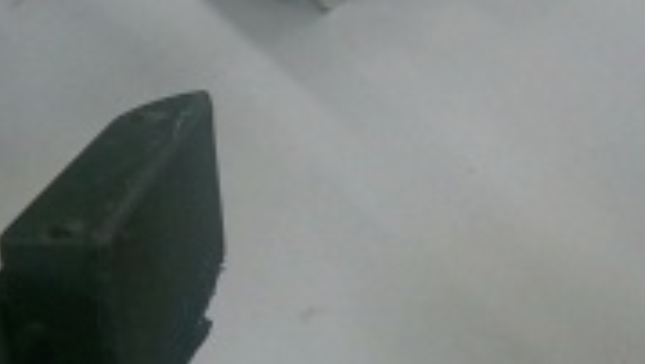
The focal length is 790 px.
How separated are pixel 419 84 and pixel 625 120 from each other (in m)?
0.05

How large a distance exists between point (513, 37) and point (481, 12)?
0.01m

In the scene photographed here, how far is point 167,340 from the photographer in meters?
0.09

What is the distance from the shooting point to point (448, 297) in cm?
17.0

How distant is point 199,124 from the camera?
9.7 cm

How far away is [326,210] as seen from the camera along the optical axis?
0.19m

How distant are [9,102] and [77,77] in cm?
2.0

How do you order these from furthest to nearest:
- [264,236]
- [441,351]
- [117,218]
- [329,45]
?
[329,45] > [264,236] > [441,351] > [117,218]

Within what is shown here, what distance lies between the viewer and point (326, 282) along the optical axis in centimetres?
17.9

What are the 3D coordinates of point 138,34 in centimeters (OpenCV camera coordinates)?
(-5.3, -4.3, 23.5)

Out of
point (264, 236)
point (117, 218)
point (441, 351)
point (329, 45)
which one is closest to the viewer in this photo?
point (117, 218)

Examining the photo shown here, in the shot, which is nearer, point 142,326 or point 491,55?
point 142,326

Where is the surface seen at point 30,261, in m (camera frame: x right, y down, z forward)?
(-0.025, 0.007, 0.073)

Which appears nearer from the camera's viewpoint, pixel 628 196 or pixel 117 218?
pixel 117 218

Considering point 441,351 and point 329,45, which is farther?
point 329,45

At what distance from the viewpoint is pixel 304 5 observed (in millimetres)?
226

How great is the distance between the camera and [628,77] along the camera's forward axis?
188mm

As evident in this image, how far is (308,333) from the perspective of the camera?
0.569ft

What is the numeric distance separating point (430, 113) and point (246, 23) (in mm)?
64

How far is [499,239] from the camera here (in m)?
0.17

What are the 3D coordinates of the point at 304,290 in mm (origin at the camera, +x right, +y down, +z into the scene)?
(-4, 24, 179)
